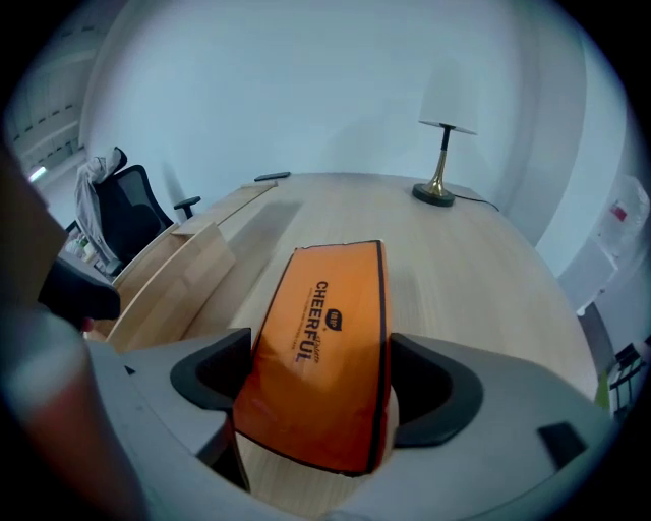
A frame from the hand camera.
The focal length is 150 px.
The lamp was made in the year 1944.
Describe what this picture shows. A gripper is around an orange package with dark edges, with a lamp, an open wooden box or drawer and a black office chair further back.
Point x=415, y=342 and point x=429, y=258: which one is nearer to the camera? point x=415, y=342
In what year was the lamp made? In 1944
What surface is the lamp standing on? A light wooden tabletop
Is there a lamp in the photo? Yes, a lamp with a white shade stands toward the back.
